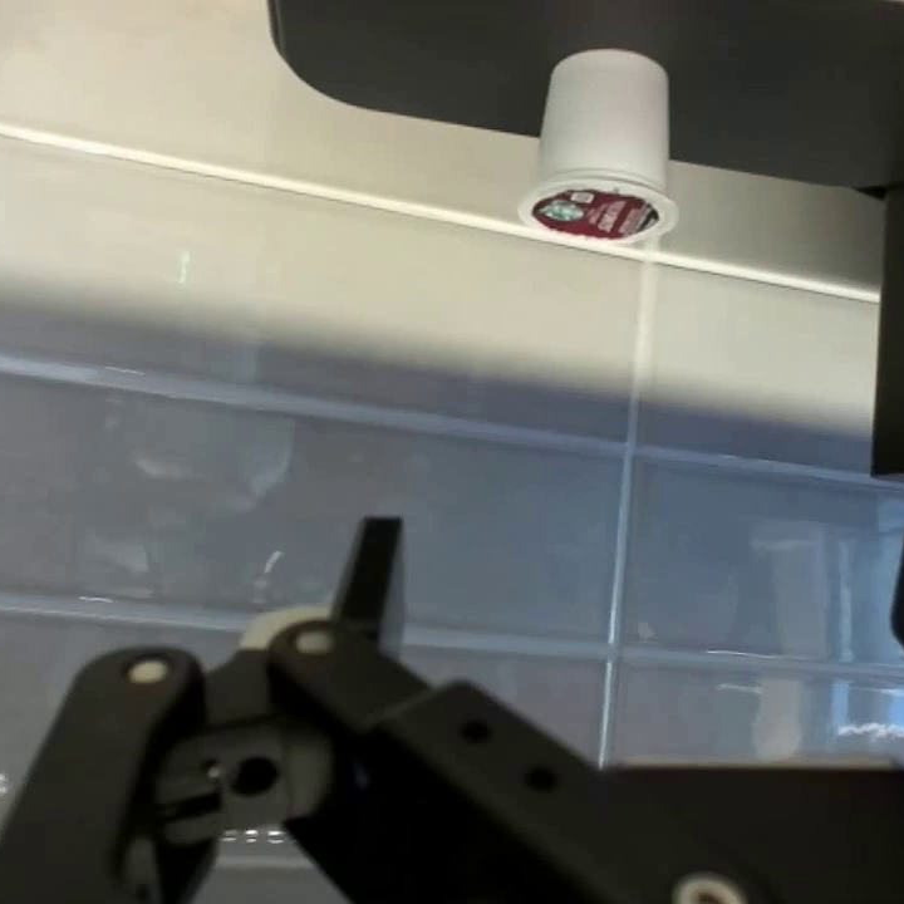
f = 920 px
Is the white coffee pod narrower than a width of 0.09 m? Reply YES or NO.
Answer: YES
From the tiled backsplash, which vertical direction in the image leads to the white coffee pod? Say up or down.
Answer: up
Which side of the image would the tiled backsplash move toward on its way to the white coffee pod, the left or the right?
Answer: right
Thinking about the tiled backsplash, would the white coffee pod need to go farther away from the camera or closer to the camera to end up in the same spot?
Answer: farther
